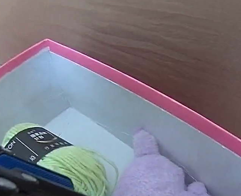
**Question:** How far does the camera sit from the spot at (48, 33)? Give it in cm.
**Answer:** I'd say 38.3 centimeters.

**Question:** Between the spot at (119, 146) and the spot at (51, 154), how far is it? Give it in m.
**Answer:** Roughly 0.103 meters in a straight line.

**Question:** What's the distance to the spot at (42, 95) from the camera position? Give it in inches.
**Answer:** Somewhere near 13.5 inches.

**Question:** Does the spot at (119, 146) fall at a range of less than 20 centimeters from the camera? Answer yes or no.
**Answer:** No.

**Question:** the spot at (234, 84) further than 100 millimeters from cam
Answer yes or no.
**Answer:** Yes.

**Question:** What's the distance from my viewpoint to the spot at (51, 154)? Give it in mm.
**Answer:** Roughly 231 millimeters.

